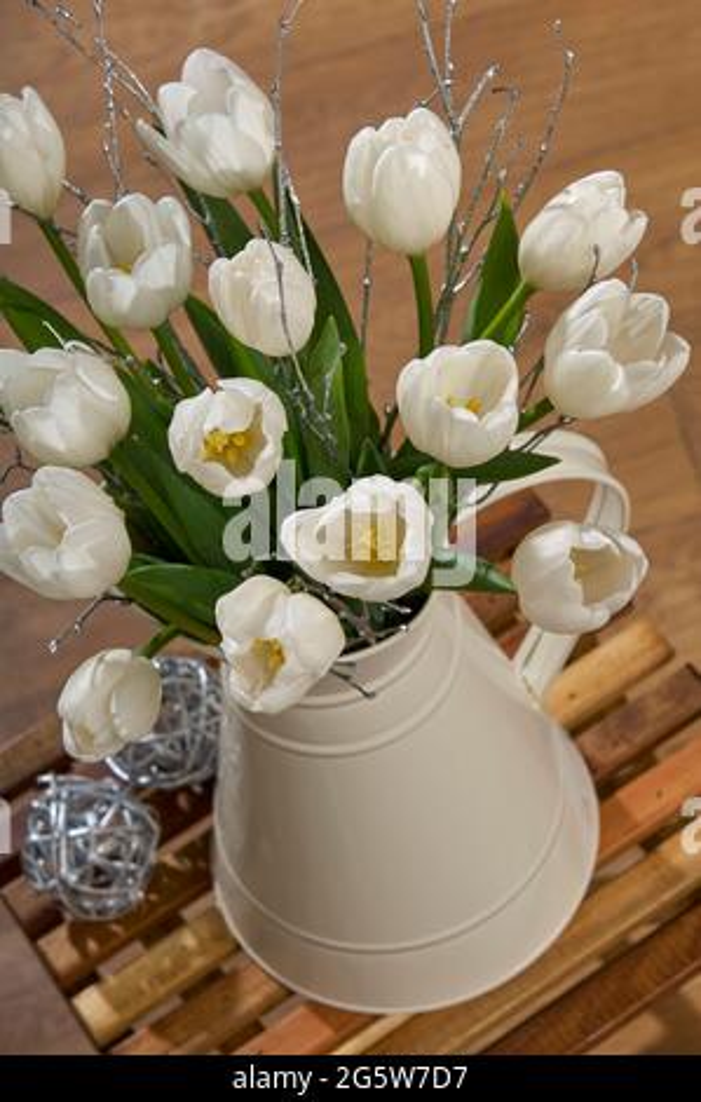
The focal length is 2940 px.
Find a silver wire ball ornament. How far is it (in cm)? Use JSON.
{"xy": [90, 847], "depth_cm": 130.9}
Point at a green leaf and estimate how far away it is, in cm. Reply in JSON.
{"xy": [350, 343], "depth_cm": 105.2}
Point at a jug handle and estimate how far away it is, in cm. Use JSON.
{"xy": [599, 512], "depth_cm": 116.4}
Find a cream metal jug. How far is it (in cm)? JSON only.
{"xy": [413, 807], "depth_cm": 114.1}
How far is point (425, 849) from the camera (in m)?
1.160
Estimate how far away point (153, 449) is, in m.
1.057
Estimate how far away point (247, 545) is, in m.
1.044
